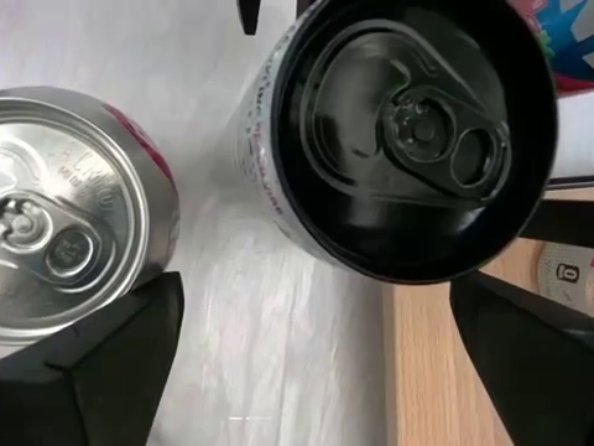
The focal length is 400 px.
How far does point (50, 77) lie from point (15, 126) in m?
0.13

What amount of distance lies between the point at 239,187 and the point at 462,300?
0.14 m

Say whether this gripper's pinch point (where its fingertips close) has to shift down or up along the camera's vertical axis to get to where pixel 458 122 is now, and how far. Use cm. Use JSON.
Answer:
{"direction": "up", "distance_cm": 4.0}

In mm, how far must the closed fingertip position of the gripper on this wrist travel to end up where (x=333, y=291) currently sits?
133

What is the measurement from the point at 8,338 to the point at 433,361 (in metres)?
0.19

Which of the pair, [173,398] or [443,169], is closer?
[443,169]

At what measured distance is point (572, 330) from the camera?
0.08 metres

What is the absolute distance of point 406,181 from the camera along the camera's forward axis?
9.1 cm

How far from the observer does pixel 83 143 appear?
9.1cm

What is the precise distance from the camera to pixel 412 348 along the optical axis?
0.20m

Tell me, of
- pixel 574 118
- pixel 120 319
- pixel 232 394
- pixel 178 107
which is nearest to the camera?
pixel 120 319

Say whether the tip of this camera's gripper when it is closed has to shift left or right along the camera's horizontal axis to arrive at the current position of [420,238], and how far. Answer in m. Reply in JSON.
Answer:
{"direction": "right", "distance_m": 0.023}

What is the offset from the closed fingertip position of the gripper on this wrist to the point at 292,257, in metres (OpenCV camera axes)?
(-0.008, 0.001, 0.121)

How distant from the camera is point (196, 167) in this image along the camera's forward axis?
0.697 feet

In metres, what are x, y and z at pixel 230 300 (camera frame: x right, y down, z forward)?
(-0.037, 0.043, 0.225)

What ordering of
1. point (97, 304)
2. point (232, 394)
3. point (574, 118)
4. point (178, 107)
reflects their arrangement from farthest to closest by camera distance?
point (574, 118)
point (232, 394)
point (178, 107)
point (97, 304)

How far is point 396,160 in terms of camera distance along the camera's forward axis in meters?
0.09

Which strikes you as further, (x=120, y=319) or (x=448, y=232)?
(x=448, y=232)

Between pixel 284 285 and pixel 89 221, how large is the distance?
0.15m

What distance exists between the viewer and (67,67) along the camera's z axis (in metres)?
0.19

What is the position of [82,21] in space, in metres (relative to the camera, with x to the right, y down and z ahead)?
(-0.106, -0.099, 0.192)

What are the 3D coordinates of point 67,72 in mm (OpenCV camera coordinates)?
(-114, -74, 192)

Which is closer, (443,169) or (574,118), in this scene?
(443,169)

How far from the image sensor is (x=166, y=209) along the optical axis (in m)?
0.10

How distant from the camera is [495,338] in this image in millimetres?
91

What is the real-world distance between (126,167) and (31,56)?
14.7 centimetres

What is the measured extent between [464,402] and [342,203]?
0.18 meters
